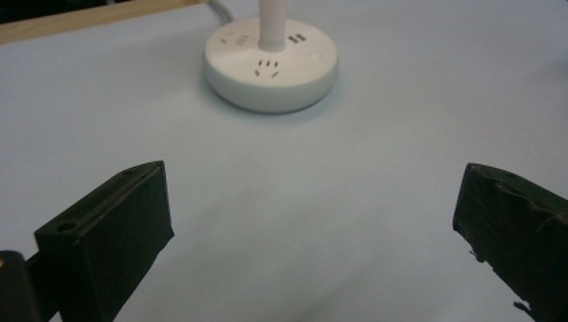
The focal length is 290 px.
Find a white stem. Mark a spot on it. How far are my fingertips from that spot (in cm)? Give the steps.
Where the fingertips would meet: pixel (308, 180), depth ~ 11.4 cm
White stem: pixel (272, 36), depth ~ 23.6 cm
Ahead = object depth - fingertip depth = 23.6 - 11.4 = 12.2 cm
Right of the fingertips ~ -1.9 cm
Down from the fingertips ~ -10.8 cm
Distance = sqrt(ahead**2 + right**2 + down**2) = sqrt(12.2**2 + (-1.9)**2 + (-10.8)**2) = 16.4 cm
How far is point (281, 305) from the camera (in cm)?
14.8
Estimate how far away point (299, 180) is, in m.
0.20
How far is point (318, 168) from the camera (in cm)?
20.7
